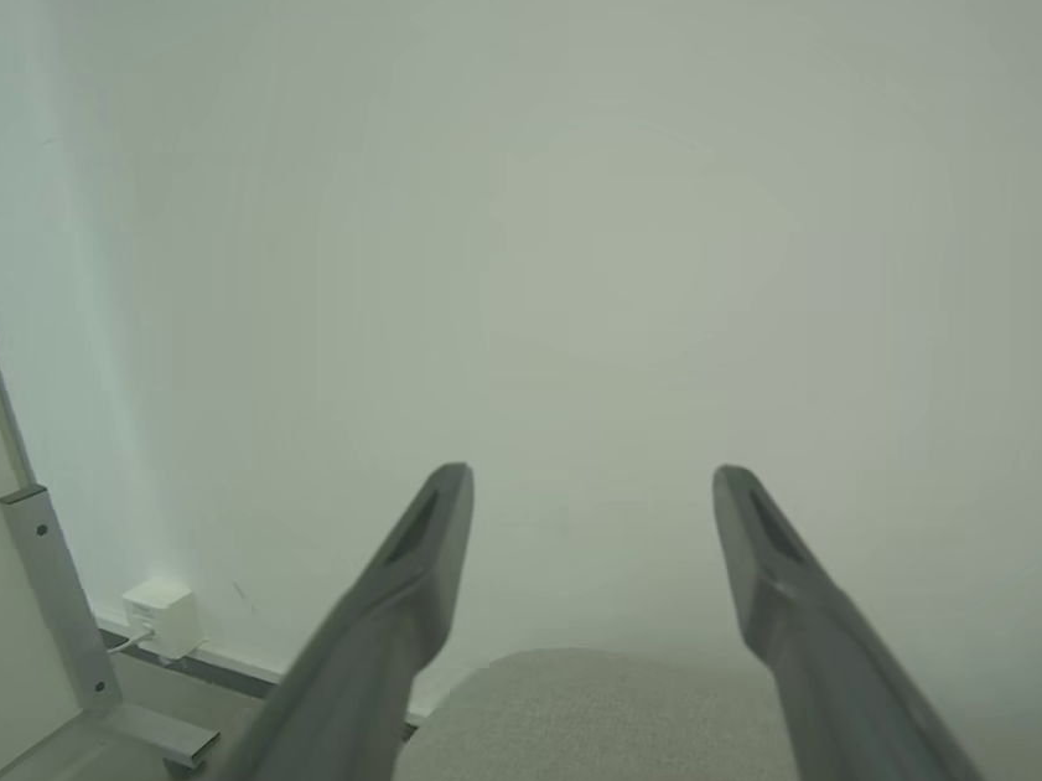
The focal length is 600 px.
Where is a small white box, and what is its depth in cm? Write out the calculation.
Location: (157, 603)
Opposite edges: (153, 579), (171, 657)
Span in pixels = sqrt((171 - 153)^2 + (657 - 579)^2) = 80 px
True span ≈ 11.1 cm
Depth = focal length * true span / span in pixels = 600 * 11.1 / 80 = 83.2 cm
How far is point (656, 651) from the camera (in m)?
0.598
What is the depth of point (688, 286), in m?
0.492
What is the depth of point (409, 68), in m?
0.510
